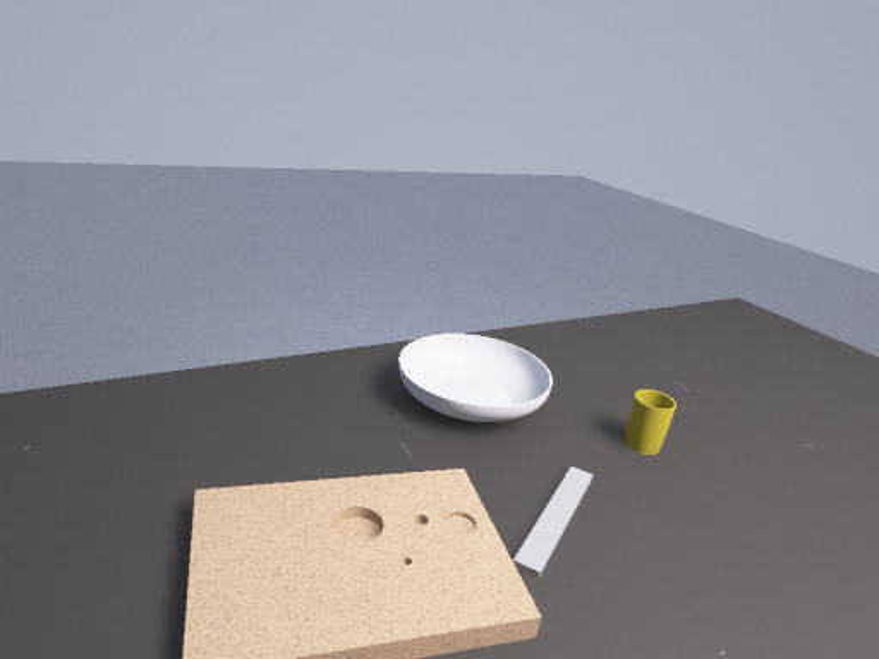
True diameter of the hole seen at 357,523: 1.4 inches
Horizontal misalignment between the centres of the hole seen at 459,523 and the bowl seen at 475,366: 8.4 inches
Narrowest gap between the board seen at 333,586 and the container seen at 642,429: 7.4 inches
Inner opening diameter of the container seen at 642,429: 1.4 inches
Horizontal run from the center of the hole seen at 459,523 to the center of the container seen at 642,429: 9.8 inches
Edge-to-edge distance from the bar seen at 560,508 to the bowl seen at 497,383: 2.5 inches
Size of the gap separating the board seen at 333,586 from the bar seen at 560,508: 0.3 inches
